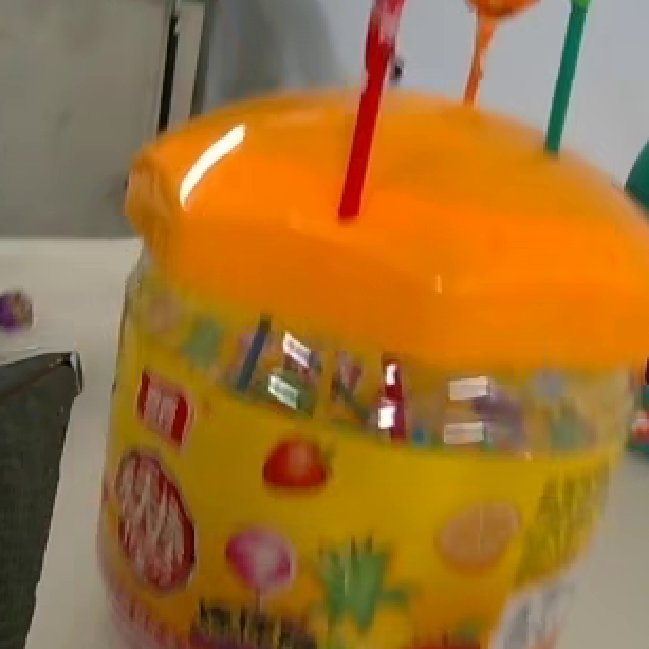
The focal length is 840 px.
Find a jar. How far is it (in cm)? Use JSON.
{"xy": [387, 442], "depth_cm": 16.5}
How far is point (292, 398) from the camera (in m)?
0.17
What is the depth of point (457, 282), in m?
0.16
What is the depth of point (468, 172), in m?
0.17
